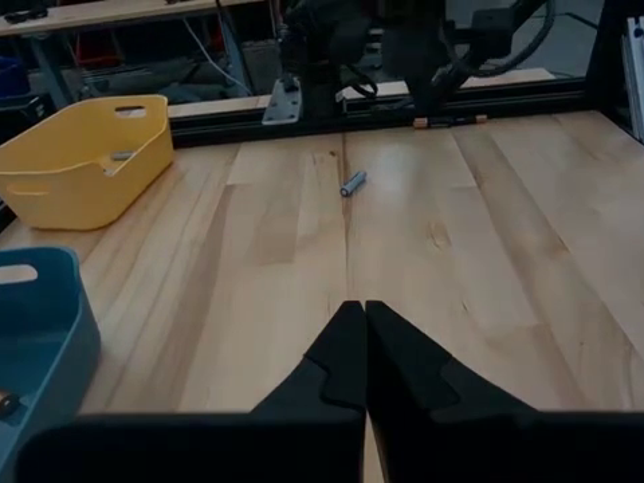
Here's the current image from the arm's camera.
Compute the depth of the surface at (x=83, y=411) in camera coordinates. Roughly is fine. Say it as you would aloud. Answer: Two hundred eighty-three millimetres.
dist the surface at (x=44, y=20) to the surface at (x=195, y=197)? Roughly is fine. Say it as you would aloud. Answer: Two thousand seven hundred fifty-five millimetres.
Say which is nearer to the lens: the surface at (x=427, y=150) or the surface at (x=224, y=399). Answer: The surface at (x=224, y=399).
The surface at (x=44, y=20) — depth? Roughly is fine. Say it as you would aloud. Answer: Two thousand four hundred eighty-eight millimetres.
